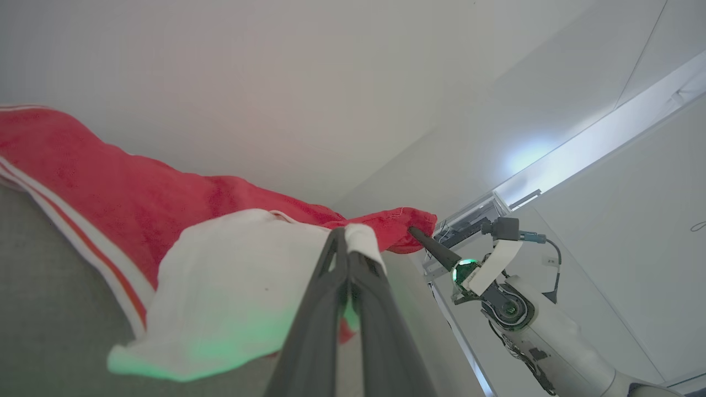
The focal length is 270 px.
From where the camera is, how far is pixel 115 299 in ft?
0.545

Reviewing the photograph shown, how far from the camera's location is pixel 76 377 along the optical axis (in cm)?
12.7

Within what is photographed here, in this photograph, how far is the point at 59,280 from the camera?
149mm

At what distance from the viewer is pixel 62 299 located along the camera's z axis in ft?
0.473

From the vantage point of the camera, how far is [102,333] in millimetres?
148

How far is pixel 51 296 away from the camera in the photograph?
14.1 centimetres

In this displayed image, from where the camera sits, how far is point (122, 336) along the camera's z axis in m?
0.155
